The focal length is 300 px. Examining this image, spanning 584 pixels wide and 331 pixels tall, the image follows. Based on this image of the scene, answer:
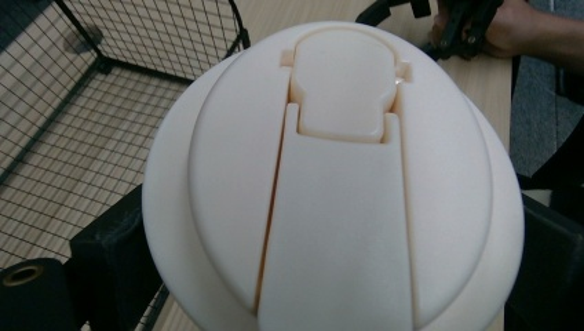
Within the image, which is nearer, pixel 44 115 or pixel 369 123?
pixel 369 123

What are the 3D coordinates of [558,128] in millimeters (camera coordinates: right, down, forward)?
(952, -132, 1060)

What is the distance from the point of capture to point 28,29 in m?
0.387

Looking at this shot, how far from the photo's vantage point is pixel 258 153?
5.9cm

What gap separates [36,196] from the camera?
28.9 centimetres

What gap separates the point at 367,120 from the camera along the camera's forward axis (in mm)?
61

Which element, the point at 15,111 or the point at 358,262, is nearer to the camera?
the point at 358,262

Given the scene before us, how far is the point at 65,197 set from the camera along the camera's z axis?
28.8 centimetres

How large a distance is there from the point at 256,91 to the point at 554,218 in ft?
0.235

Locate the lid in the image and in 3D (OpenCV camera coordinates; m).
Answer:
(331, 179), at (0.007, 0.003, 0.056)

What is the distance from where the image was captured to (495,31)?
305mm

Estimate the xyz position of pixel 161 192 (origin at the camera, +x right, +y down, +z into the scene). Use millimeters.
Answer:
(-28, 6, 65)

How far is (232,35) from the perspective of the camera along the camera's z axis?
1.252 feet

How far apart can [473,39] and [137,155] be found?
337 mm

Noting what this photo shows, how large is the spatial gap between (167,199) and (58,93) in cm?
38.4

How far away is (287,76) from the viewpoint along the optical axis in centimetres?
6.8

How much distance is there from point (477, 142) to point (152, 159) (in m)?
0.071

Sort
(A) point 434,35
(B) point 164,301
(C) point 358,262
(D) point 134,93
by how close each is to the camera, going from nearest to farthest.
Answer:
(C) point 358,262
(B) point 164,301
(A) point 434,35
(D) point 134,93
